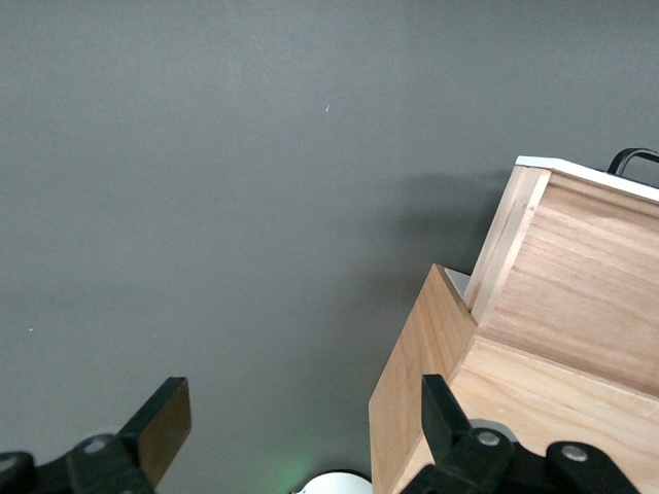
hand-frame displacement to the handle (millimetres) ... 278 right, then 125 up, then 218 forward
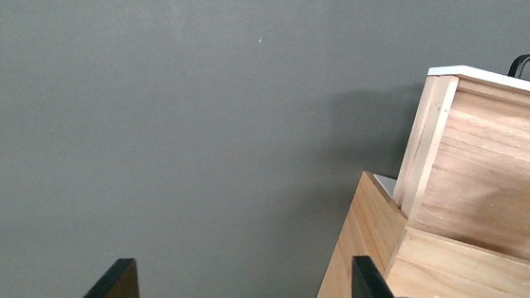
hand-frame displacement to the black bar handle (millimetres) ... 275 right, then 122 up, then 239 forward
